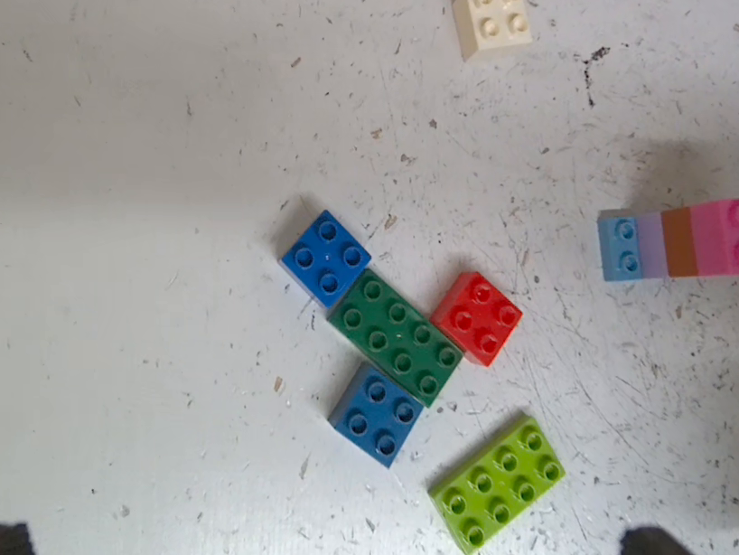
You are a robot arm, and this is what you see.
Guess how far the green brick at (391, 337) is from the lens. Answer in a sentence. The green brick at (391, 337) sits 11 inches from the camera.
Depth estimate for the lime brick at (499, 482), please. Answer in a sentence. The range from the camera to the lime brick at (499, 482) is 12 inches.
